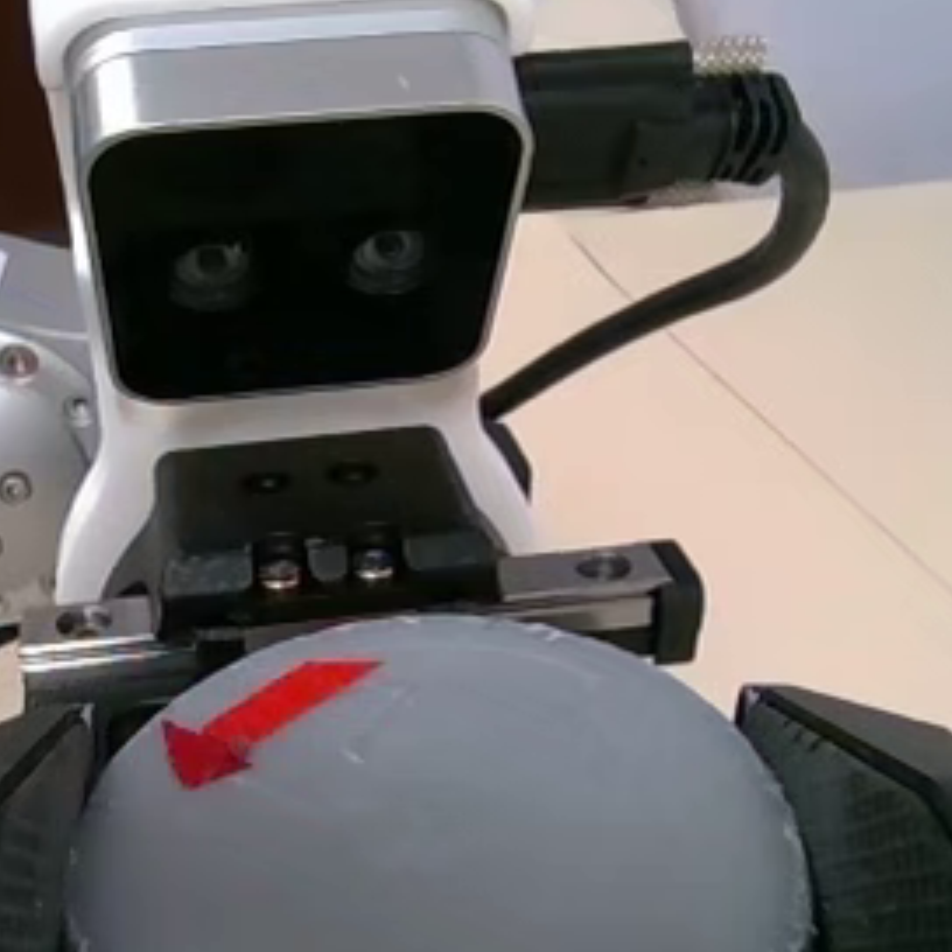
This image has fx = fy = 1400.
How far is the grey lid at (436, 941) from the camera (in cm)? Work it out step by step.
Physical span ≈ 4.5 cm
Opposite edges: (75, 941), (806, 941)
Span in pixels = 806 - 75 = 731 px
Distance from the camera = focal length × physical span / span in pixels = 1400 × 4.5 / 731 = 8.6 cm
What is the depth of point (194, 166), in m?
0.125
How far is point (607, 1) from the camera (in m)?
1.148
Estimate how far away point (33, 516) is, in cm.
22.8
